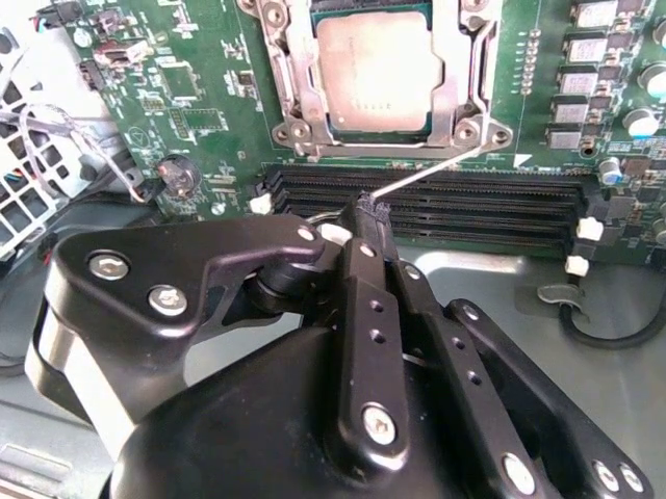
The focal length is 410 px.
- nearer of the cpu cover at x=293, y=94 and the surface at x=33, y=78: The cpu cover at x=293, y=94.
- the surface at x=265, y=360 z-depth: 74 millimetres.
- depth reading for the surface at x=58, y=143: 252 millimetres.
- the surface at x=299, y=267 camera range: 109 millimetres.
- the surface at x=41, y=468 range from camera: 151 millimetres.
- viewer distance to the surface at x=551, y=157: 160 millimetres.
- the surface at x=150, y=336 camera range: 67 millimetres.
